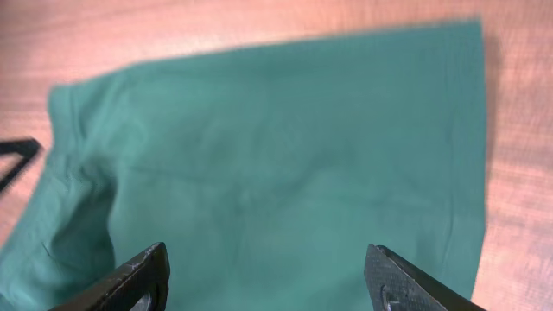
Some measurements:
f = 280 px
gap between jaw tips and the green cloth at (270, 156)? Report lengths in mm. Roughly is fine.
Answer:
156
